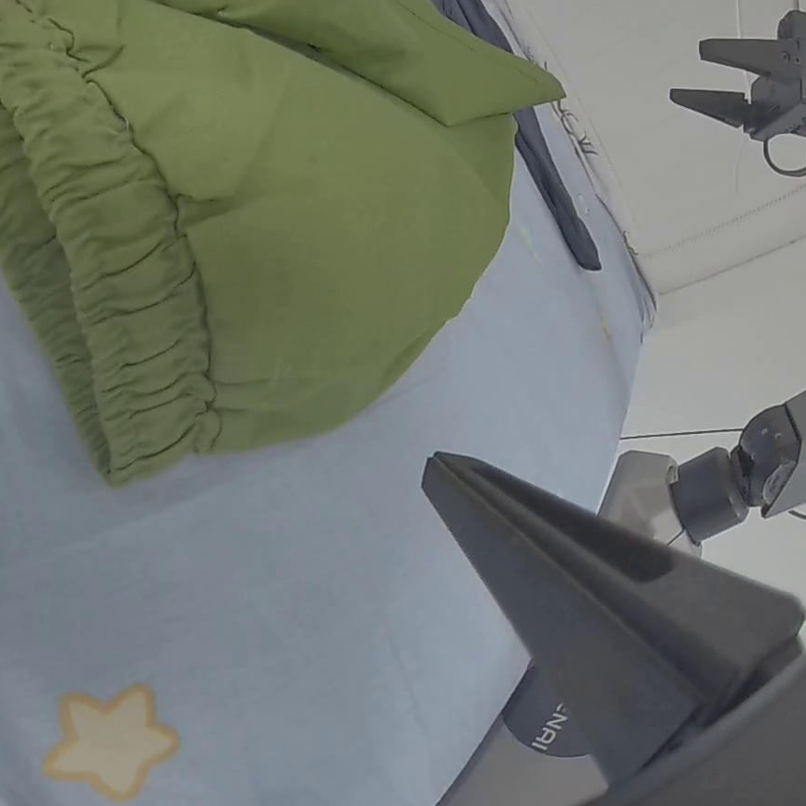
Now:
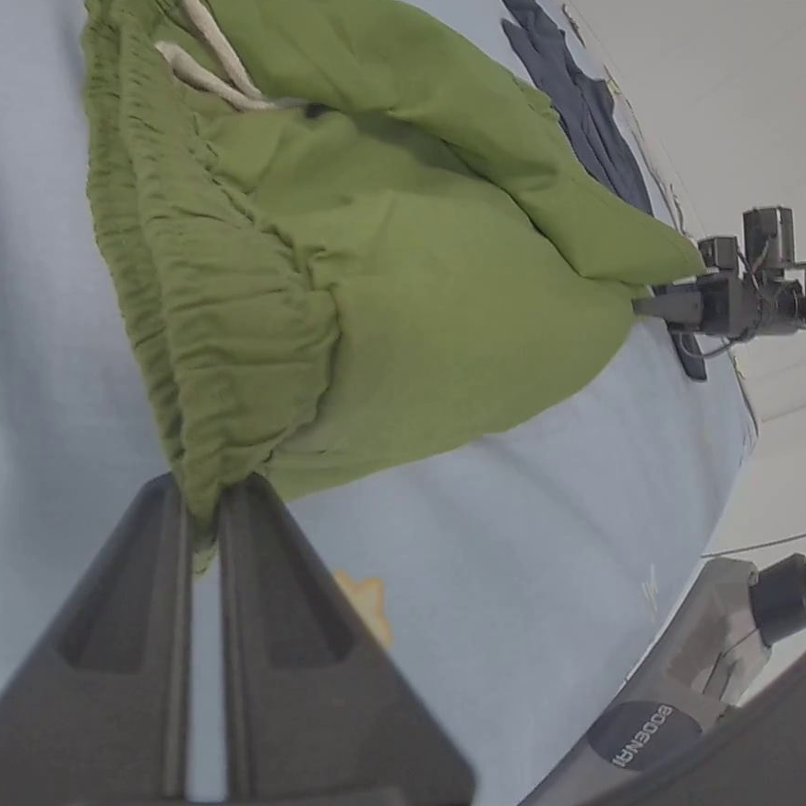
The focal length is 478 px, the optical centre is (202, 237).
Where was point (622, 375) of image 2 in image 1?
[507, 289]
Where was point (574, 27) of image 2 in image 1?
out of view
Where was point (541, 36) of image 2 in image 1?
out of view
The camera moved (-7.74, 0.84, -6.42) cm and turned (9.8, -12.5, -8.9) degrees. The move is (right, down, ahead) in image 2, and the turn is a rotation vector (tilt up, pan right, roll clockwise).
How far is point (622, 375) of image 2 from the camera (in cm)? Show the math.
In image 1: (507, 289)
Lens distortion: too large to triangulate
Estimated depth ≈ 29.6 cm
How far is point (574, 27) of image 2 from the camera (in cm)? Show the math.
In image 1: out of view, so can't triangulate
Estimated depth ≈ 89.7 cm
